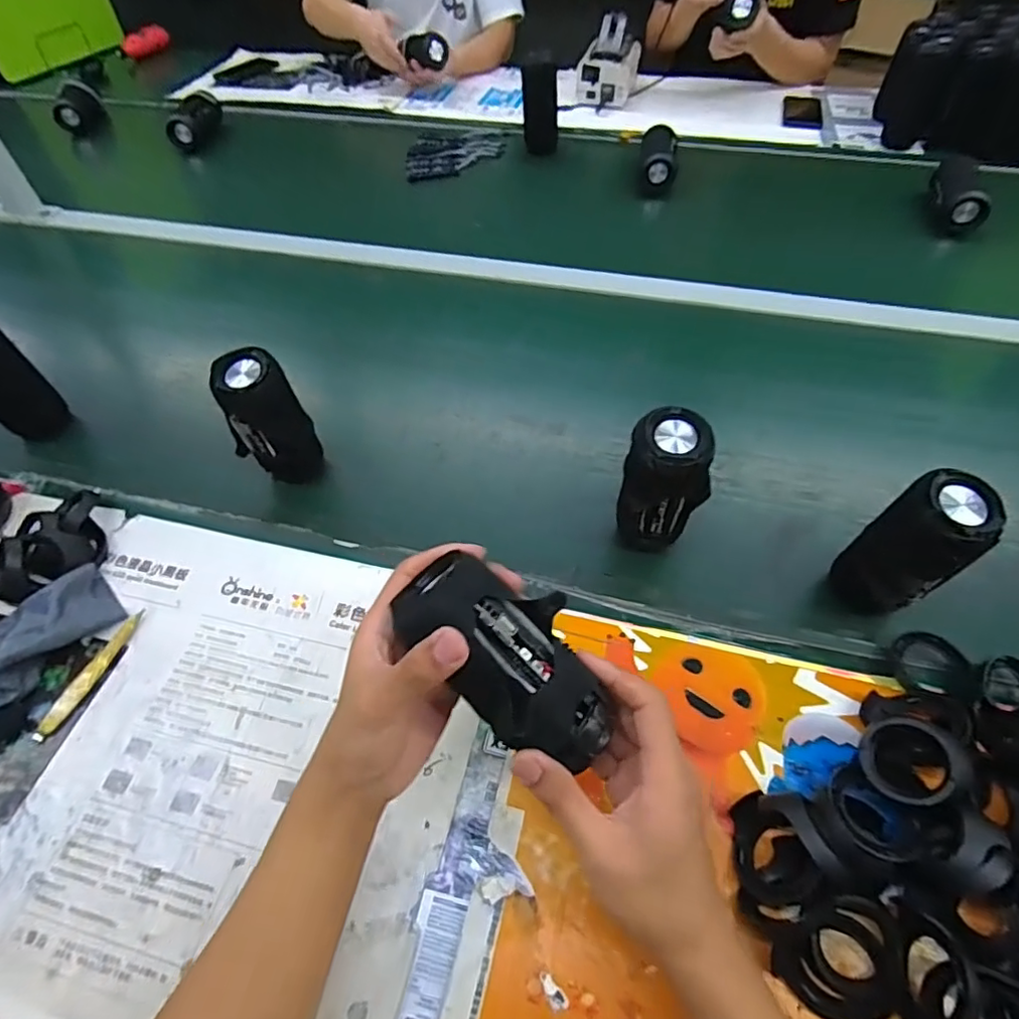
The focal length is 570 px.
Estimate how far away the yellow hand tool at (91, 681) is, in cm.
49.1
